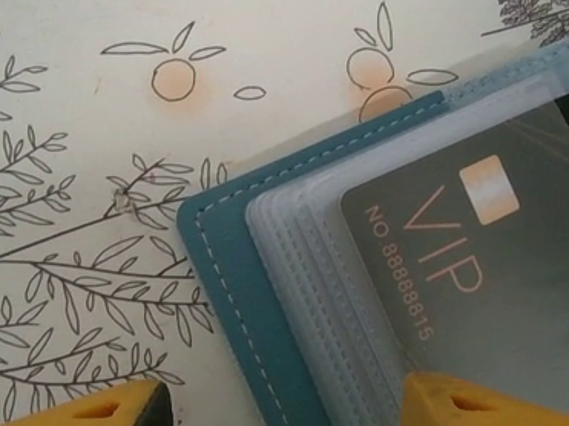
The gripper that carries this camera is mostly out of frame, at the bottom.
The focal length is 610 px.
To grasp the grey VIP credit card at column 505, row 244, the jaws have to slide right.
The forward distance from the fingertips along the gripper's pointing direction to the grey VIP credit card at column 505, row 244 is 25 millimetres.
